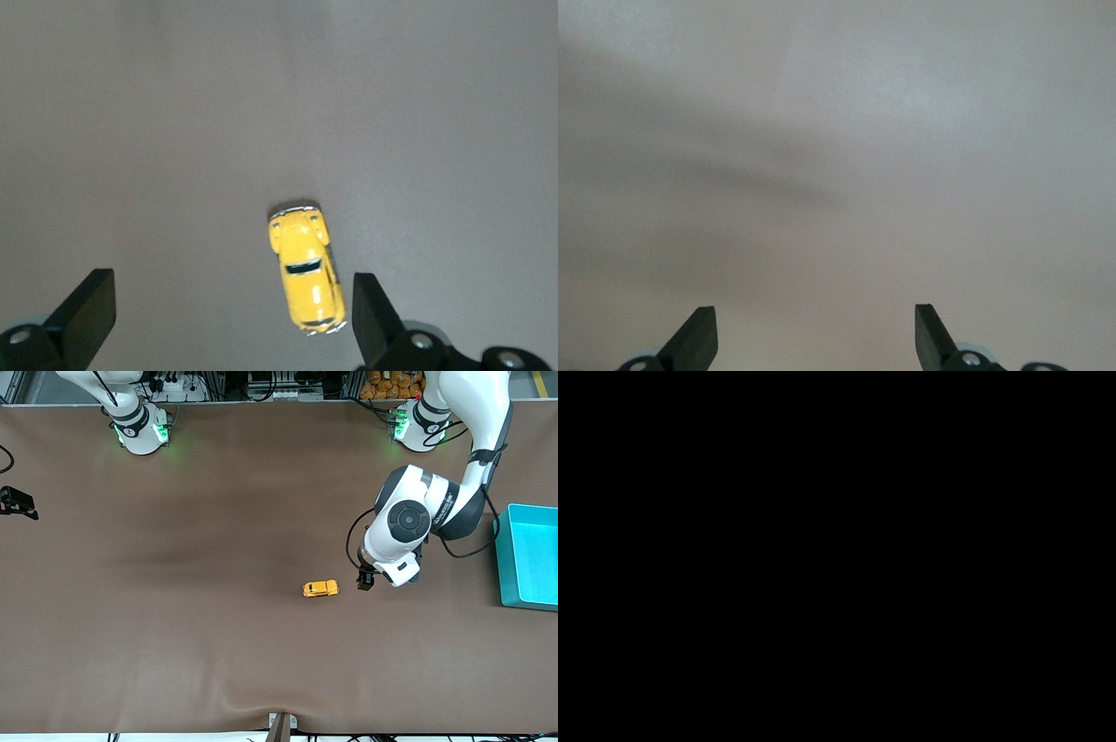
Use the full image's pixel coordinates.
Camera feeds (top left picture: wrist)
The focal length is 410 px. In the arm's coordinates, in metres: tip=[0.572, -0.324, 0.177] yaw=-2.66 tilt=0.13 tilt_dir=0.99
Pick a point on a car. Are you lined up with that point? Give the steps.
Car: pixel (306, 269)
Going straight down, the gripper lands at: (273, 182)
Error right in the image ≈ 0.028 m
Error up in the image ≈ -0.061 m
Image right, in the arm's axes = (cos(yaw), sin(yaw)) = (cos(-2.66), sin(-2.66)) = (-0.886, -0.463)
Image up, in the arm's axes = (-sin(yaw), cos(yaw)) = (0.463, -0.886)
Move = error right × image right + error up × image up = 0.028 × (-0.886, -0.463) + (-0.061) × (0.463, -0.886) = (-0.053, 0.041) m
Target = tip + move = (0.572, -0.324) + (-0.053, 0.041) = (0.519, -0.283) m
Distance to move = √((-0.053)² + 0.041²) = 0.067 m
Lined up (within 0.02 m)? 0.067 ≥ 0.02, so no
